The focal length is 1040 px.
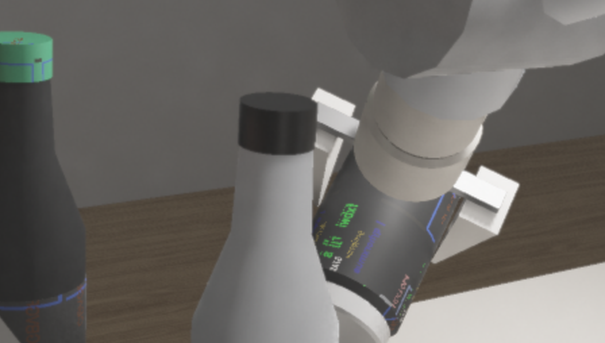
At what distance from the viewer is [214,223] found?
2979 millimetres

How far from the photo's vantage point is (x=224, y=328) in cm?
40.4

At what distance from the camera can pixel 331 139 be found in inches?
22.72

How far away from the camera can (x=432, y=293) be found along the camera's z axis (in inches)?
102.24

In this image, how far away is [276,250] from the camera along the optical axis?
0.401 meters

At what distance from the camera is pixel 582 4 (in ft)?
1.279

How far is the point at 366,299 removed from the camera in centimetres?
60.9

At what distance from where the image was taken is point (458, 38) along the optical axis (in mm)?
381

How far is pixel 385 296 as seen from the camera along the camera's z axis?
61.2cm
